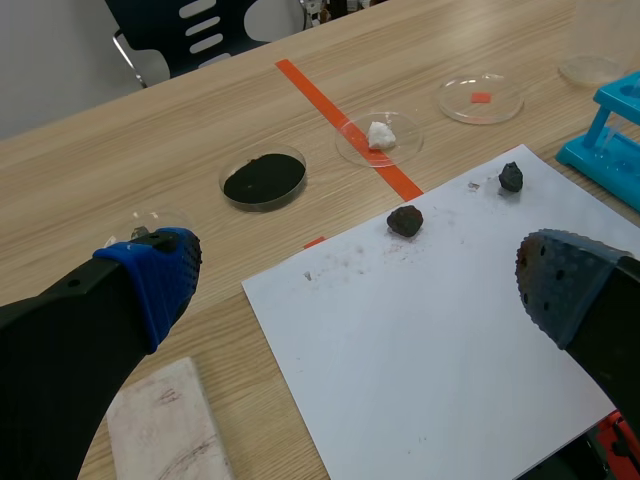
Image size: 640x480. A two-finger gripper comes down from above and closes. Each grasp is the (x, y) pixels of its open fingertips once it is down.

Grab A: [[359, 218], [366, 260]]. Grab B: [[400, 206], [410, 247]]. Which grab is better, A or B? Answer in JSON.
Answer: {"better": "B", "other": "misses"}

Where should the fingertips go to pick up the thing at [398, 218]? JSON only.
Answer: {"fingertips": [[410, 200], [412, 252]]}

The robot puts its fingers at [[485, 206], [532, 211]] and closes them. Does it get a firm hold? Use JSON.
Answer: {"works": false, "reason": "misses"}

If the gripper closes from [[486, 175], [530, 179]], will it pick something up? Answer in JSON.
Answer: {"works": true}

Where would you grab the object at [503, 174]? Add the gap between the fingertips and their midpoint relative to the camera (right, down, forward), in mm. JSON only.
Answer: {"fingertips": [[486, 188], [528, 178]], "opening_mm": 40, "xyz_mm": [165, -57, 351]}

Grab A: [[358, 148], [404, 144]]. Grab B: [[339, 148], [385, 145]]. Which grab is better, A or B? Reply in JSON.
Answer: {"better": "A", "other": "finger_hits_object"}

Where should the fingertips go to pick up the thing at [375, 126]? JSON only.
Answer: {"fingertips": [[357, 140], [404, 138]]}

